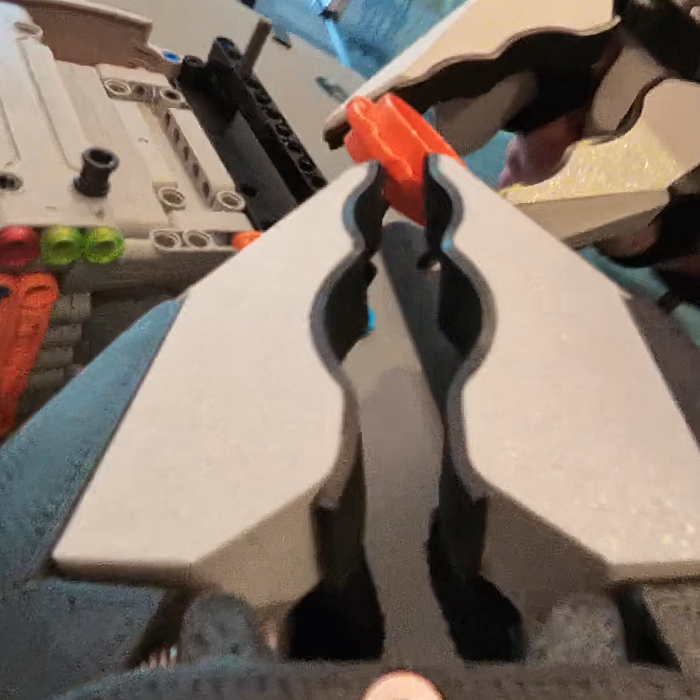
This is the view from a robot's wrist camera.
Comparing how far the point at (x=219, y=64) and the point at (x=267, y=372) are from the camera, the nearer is the point at (x=267, y=372).
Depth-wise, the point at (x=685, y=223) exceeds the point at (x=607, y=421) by 4.4 inches.
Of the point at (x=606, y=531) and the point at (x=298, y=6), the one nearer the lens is the point at (x=606, y=531).
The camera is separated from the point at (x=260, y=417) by 3.2 inches.
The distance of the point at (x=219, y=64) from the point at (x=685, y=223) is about 6.1 inches.
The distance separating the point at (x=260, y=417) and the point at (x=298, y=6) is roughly 173.7 inches.
